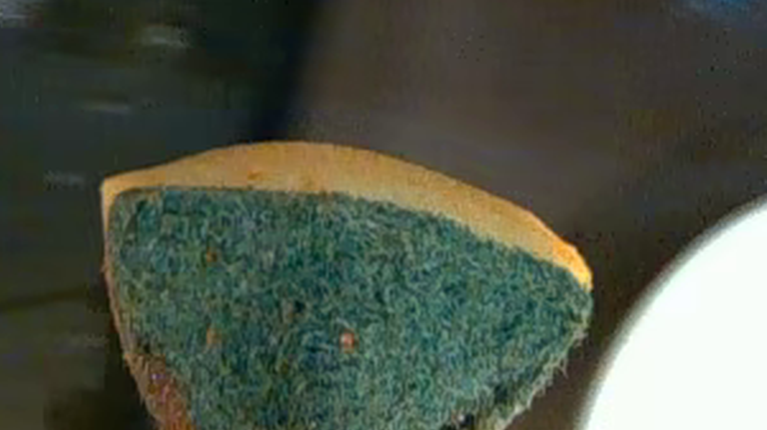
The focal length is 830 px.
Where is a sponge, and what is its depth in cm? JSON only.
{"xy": [352, 301], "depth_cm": 8.3}
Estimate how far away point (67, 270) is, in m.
0.202
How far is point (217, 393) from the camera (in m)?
0.082
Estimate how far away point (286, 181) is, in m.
0.088
